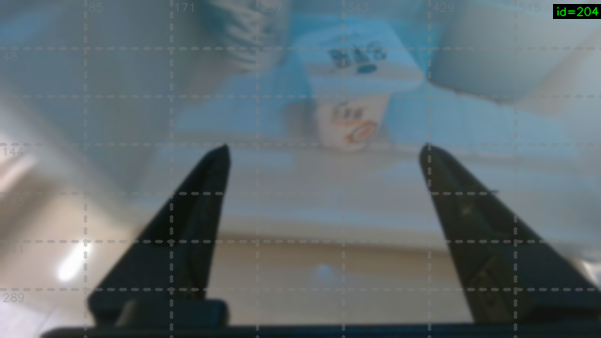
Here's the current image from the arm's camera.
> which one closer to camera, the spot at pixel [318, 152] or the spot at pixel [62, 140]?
the spot at pixel [62, 140]
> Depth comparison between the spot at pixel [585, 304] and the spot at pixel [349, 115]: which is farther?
the spot at pixel [349, 115]
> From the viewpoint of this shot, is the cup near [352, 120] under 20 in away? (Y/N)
Y
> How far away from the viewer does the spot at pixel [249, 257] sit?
around 9.3 in
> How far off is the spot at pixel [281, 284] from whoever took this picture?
around 8.9 in
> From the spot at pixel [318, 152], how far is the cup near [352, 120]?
around 1.5 in
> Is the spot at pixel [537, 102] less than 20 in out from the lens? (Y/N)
Y
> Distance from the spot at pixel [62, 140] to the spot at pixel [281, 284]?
around 6.3 in
